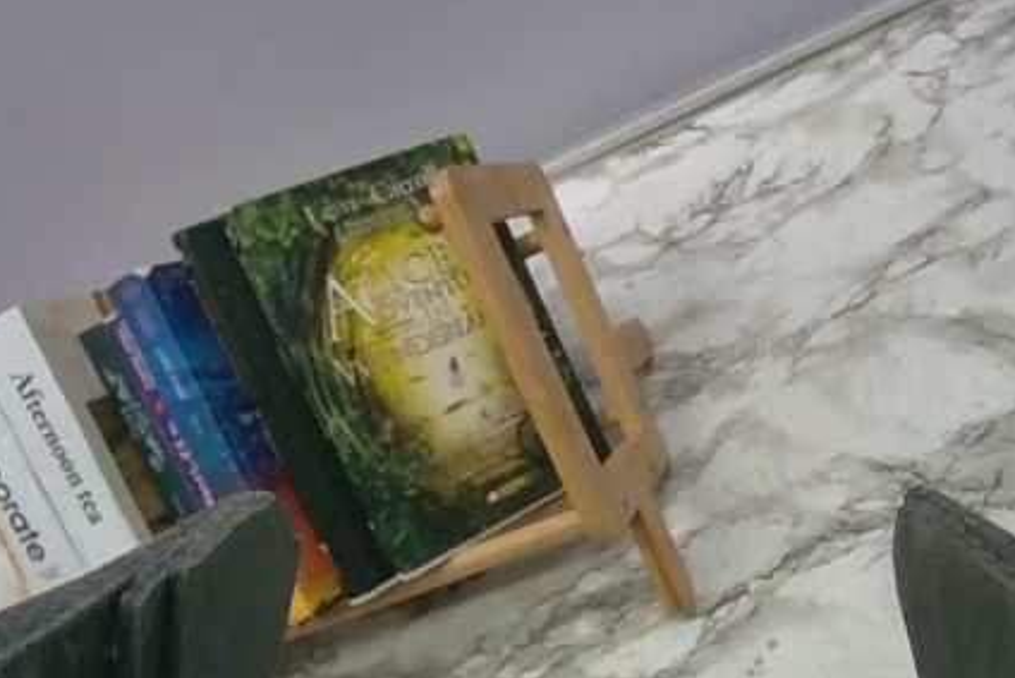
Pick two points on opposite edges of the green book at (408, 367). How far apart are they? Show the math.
Actual size ≈ 21.7 cm
Endpoints: (343, 170), (466, 541)
Apparent size = √((466 − 343)² + (541 − 170)²) = 391 px
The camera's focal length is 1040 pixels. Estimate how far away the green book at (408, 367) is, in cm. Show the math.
Depth = focal length × actual size / apparent size = 1040 × 21.7 / 391 = 57.7 cm
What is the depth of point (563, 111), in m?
0.849
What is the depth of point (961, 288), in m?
0.629
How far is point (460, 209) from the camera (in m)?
0.503
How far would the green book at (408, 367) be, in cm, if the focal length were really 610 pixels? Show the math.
Depth = focal length × actual size / apparent size = 610 × 21.7 / 391 = 33.9 cm
